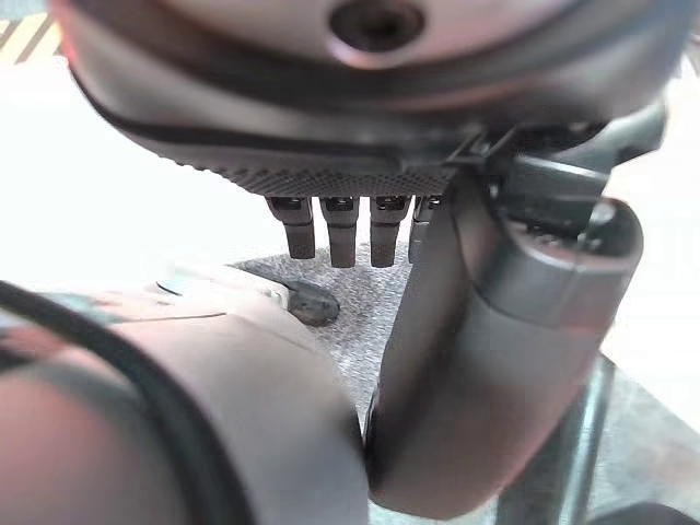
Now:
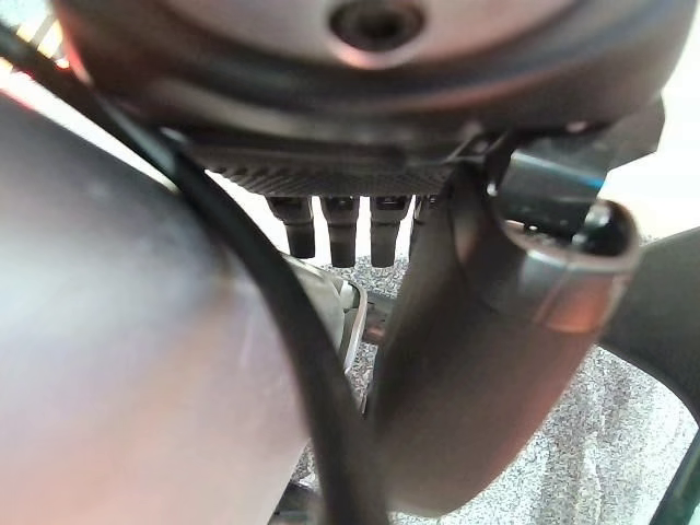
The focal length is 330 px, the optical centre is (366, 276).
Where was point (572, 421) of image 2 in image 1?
hidden
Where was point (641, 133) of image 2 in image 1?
on the gripper
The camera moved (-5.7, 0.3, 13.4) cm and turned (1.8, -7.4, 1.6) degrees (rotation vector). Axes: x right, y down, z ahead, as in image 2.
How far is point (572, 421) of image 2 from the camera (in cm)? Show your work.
In image 1: hidden, so can't triangulate
Estimated depth: about 51.5 cm
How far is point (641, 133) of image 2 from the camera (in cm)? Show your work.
In image 1: it moves with the camera, so can't triangulate
Estimated depth: about 5.6 cm
